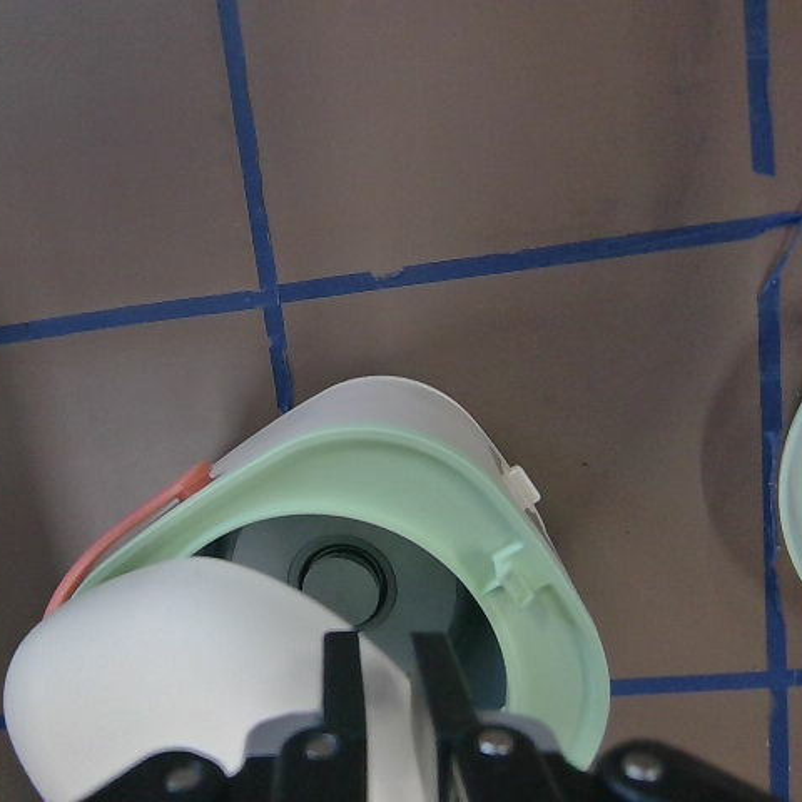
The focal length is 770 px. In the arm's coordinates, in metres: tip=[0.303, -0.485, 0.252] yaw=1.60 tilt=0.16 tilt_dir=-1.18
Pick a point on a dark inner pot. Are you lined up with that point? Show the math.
Dark inner pot: pixel (356, 577)
Spot straight below the gripper: (386, 673)
Error right in the picture ≈ -0.031 m
Error up in the picture ≈ -0.063 m, ignoring height (the point only appears above the landing spot because of the viewpoint)
Picture right, in the arm's axes = (cos(yaw), sin(yaw)) = (cos(1.60), sin(1.60)) = (-0.029, 1.000)
Picture up, in the arm's axes = (-sin(yaw), cos(yaw)) = (-1.000, -0.029)
Move = error right × picture right + error up × picture up = -0.031 × (-0.029, 1.000) + (-0.063) × (-1.000, -0.029) = (0.064, -0.029) m
New position = tip + move = (0.303, -0.485) + (0.064, -0.029) = (0.367, -0.514) m
Length of the move = √(0.064² + (-0.029)²) = 0.070 m
Lined up (within 0.02 m)? 0.070 ≥ 0.02, so no
